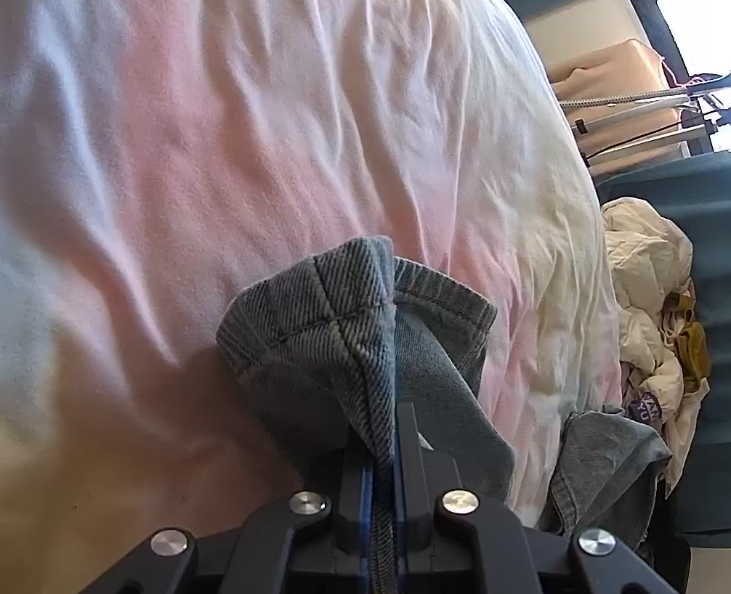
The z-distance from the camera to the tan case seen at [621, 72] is 107.6cm.
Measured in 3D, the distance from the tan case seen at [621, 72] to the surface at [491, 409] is 129.8cm.
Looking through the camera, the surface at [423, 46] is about 27.0cm away.
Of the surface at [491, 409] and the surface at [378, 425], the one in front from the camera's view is the surface at [378, 425].
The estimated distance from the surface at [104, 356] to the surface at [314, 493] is 8.4cm.
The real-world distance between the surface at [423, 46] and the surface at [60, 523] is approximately 32.4cm.
